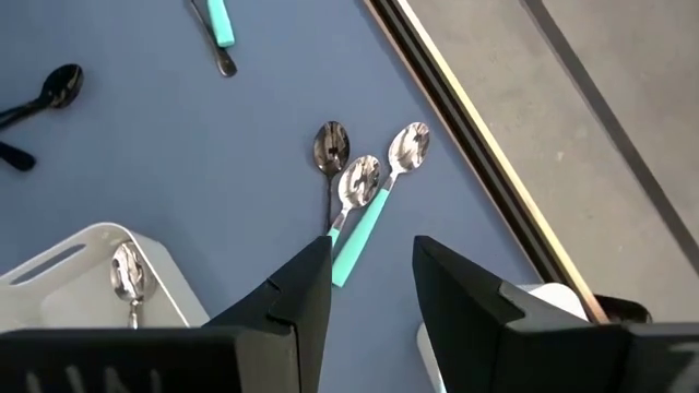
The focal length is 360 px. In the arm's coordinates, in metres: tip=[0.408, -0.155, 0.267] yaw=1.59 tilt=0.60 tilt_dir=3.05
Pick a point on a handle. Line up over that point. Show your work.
Handle: pixel (351, 251)
Where the gripper would land: (338, 274)
Gap right in the picture ≈ 0.012 m
Gap up in the picture ≈ 0.023 m
Picture right, in the arm's axes = (cos(yaw), sin(yaw)) = (cos(1.59), sin(1.59)) = (-0.019, 1.000)
Picture up, in the arm's axes = (-sin(yaw), cos(yaw)) = (-1.000, -0.019)
Move = gap right × picture right + gap up × picture up = 0.012 × (-0.019, 1.000) + 0.023 × (-1.000, -0.019) = (-0.023, 0.012) m
New position = tip + move = (0.408, -0.155) + (-0.023, 0.012) = (0.385, -0.143) m
Length of the move = √((-0.023)² + 0.012²) = 0.026 m
Lined up before moving (within 0.02 m)? 0.026 ≥ 0.02, so no
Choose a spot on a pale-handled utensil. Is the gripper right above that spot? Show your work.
Pale-handled utensil: pixel (357, 186)
Where the gripper would land: (338, 274)
Gap right in the picture ≈ 0.019 m
Gap up in the picture ≈ 0.090 m
Picture right, in the arm's axes = (cos(yaw), sin(yaw)) = (cos(1.59), sin(1.59)) = (-0.019, 1.000)
Picture up, in the arm's axes = (-sin(yaw), cos(yaw)) = (-1.000, -0.019)
Move = gap right × picture right + gap up × picture up = 0.019 × (-0.019, 1.000) + 0.090 × (-1.000, -0.019) = (-0.090, 0.017) m
New position = tip + move = (0.408, -0.155) + (-0.090, 0.017) = (0.318, -0.138) m
Length of the move = √((-0.090)² + 0.017²) = 0.092 m
Lined up (within 0.02 m)? 0.092 ≥ 0.02, so no
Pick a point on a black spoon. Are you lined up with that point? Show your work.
Black spoon: pixel (61, 83)
Where the gripper would land: (338, 274)
Gap right in the picture ≈ -0.276 m
Gap up in the picture ≈ 0.181 m
Picture right, in the arm's axes = (cos(yaw), sin(yaw)) = (cos(1.59), sin(1.59)) = (-0.019, 1.000)
Picture up, in the arm's axes = (-sin(yaw), cos(yaw)) = (-1.000, -0.019)
Move = gap right × picture right + gap up × picture up = -0.276 × (-0.019, 1.000) + 0.181 × (-1.000, -0.019) = (-0.176, -0.279) m
New position = tip + move = (0.408, -0.155) + (-0.176, -0.279) = (0.232, -0.434) m
Length of the move = √((-0.176)² + (-0.279)²) = 0.330 m
Lined up (within 0.02 m)? 0.330 ≥ 0.02, so no
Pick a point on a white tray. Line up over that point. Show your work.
White tray: pixel (59, 296)
Where the gripper would land: (338, 274)
Gap right in the picture ≈ -0.259 m
Gap up in the picture ≈ -0.022 m
Picture right, in the arm's axes = (cos(yaw), sin(yaw)) = (cos(1.59), sin(1.59)) = (-0.019, 1.000)
Picture up, in the arm's axes = (-sin(yaw), cos(yaw)) = (-1.000, -0.019)
Move = gap right × picture right + gap up × picture up = -0.259 × (-0.019, 1.000) + (-0.022) × (-1.000, -0.019) = (0.027, -0.259) m
New position = tip + move = (0.408, -0.155) + (0.027, -0.259) = (0.435, -0.414) m
Length of the move = √(0.027² + (-0.259)²) = 0.260 m
Lined up before moving (within 0.02 m)? 0.260 ≥ 0.02, so no
